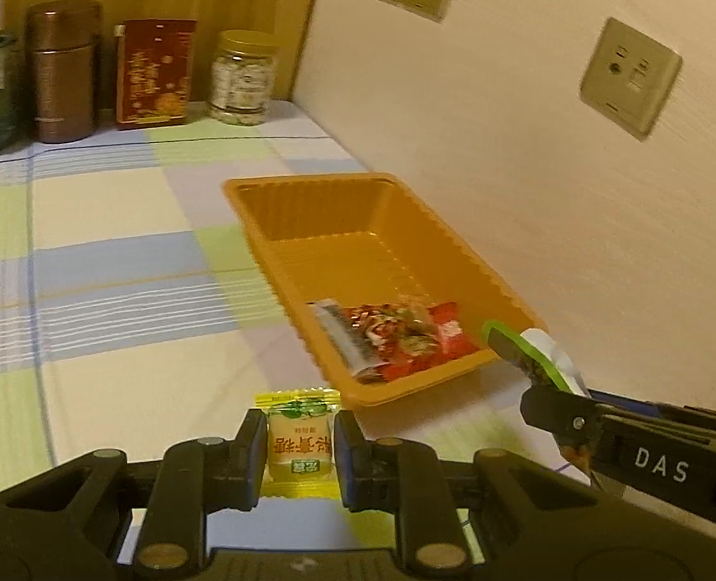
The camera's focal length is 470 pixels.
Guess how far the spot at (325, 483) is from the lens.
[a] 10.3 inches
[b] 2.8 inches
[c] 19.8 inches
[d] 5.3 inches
[d] 5.3 inches
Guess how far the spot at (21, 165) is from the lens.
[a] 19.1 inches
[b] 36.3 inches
[a] 19.1 inches
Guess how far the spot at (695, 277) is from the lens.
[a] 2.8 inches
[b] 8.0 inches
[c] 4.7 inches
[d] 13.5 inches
[d] 13.5 inches
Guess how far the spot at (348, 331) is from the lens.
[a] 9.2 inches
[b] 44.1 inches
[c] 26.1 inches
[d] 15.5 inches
[d] 15.5 inches
